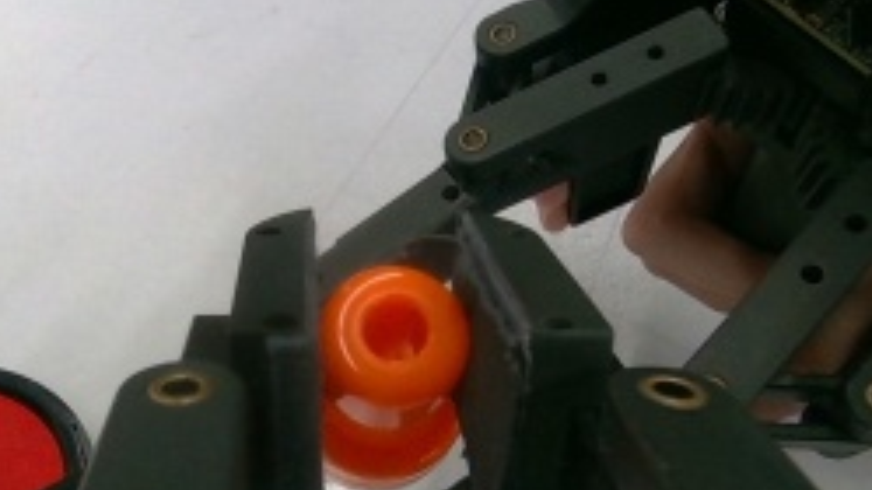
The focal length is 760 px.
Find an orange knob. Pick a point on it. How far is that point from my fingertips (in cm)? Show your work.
Where the fingertips would meet: pixel (366, 317), depth ≈ 10.8 cm
Orange knob: pixel (397, 341), depth ≈ 10.6 cm
Ahead = object depth − fingertip depth = 10.6 − 10.8 = -0.2 cm
Right of the fingertips ≈ 0.4 cm
Down from the fingertips ≈ 0.3 cm
Distance = √(ahead² + right² + down²) = √((-0.2)² + 0.4² + 0.3²) = 0.5 cm
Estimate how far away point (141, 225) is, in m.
0.240
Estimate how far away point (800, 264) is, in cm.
11.3
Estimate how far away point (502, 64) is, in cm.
13.9
